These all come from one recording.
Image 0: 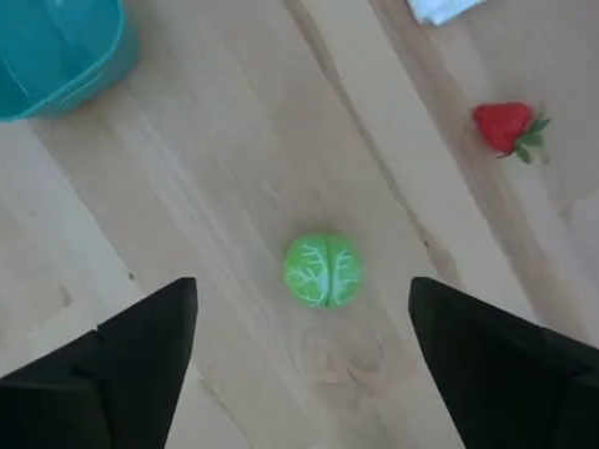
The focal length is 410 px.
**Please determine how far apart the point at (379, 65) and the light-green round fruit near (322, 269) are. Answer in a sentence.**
The real-world distance between the point at (379, 65) and the light-green round fruit near (322, 269) is approximately 14.1cm.

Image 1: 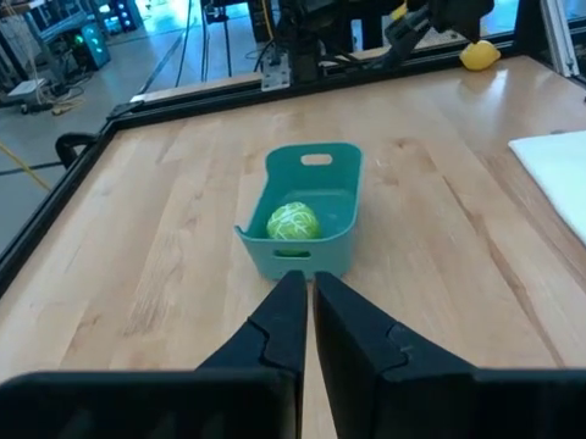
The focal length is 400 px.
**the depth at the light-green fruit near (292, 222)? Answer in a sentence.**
Along the camera's viewing axis, the light-green fruit near (292, 222) is 35.7cm out.

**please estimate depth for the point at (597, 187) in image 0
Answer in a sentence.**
Relative to the camera, the point at (597, 187) in image 0 sits at a depth of 29.8cm.

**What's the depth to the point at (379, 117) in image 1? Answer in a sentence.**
The distance from the camera to the point at (379, 117) in image 1 is 57.6cm.

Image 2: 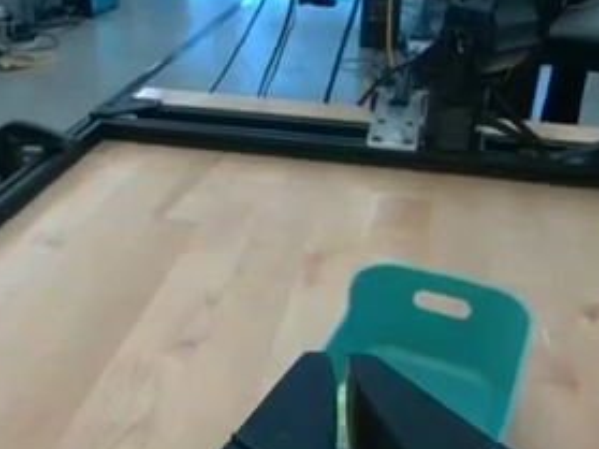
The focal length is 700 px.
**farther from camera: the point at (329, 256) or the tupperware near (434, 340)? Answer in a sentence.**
Of the point at (329, 256) and the tupperware near (434, 340), the one farther from the camera is the point at (329, 256).

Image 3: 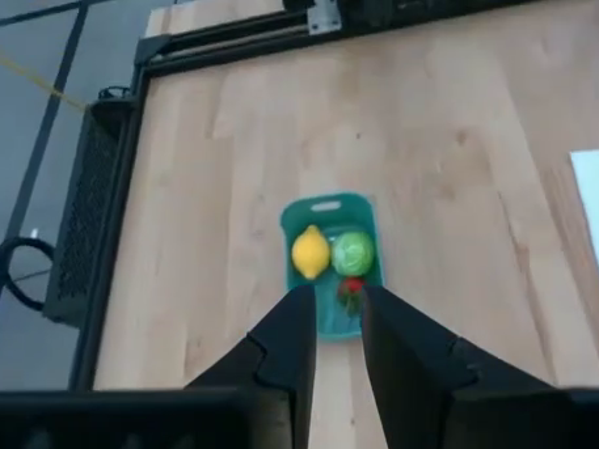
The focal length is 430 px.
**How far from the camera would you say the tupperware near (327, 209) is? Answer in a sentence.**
In this image, the depth of the tupperware near (327, 209) is roughly 48.0cm.

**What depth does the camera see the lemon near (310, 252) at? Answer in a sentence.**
The lemon near (310, 252) appears at a camera distance of 45.4cm.

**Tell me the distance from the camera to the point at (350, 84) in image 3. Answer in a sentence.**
In camera coordinates, the point at (350, 84) in image 3 has a depth of 61.4cm.

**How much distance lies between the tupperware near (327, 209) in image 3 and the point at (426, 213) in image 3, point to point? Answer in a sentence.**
The actual distance between the tupperware near (327, 209) in image 3 and the point at (426, 213) in image 3 is close to 11.7cm.

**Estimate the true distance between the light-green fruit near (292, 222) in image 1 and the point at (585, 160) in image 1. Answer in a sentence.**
The segment joining the light-green fruit near (292, 222) in image 1 and the point at (585, 160) in image 1 has a length of 31.1cm.

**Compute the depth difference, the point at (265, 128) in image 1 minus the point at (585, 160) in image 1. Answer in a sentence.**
The depth offset of the point at (265, 128) in image 1 relative to the point at (585, 160) in image 1 is 19.8cm.

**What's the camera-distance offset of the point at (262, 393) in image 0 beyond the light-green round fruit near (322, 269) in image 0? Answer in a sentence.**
Relative to the camera, the point at (262, 393) in image 0 is deeper than the light-green round fruit near (322, 269) in image 0 by 4.9cm.

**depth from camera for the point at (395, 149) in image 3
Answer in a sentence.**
From where the picture was taken, the point at (395, 149) in image 3 is about 54.6cm away.

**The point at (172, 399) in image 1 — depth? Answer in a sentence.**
The distance from the camera to the point at (172, 399) in image 1 comes out to 3.5cm.

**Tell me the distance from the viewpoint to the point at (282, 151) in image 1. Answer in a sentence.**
In camera coordinates, the point at (282, 151) in image 1 has a depth of 42.9cm.

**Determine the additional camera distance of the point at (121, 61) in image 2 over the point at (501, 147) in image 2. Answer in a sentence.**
The point at (121, 61) in image 2 is farther from the camera than the point at (501, 147) in image 2 by 317.4cm.

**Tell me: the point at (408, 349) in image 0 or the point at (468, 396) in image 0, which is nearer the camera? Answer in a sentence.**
When the point at (408, 349) in image 0 and the point at (468, 396) in image 0 are compared by distance to the camera, the closer is the point at (468, 396) in image 0.

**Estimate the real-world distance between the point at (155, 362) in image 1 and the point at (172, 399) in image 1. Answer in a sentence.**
The actual distance between the point at (155, 362) in image 1 and the point at (172, 399) in image 1 is close to 31.0cm.

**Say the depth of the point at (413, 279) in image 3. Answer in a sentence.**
The distance from the camera to the point at (413, 279) in image 3 is 46.3cm.

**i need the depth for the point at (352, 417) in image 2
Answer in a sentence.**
Relative to the camera, the point at (352, 417) in image 2 sits at a depth of 9.6cm.

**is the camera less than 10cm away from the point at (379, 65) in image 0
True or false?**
false

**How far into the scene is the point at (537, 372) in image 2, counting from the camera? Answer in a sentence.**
The point at (537, 372) in image 2 is at a depth of 42.6cm.

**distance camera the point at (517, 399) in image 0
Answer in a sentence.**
The point at (517, 399) in image 0 is at a depth of 7.1cm.

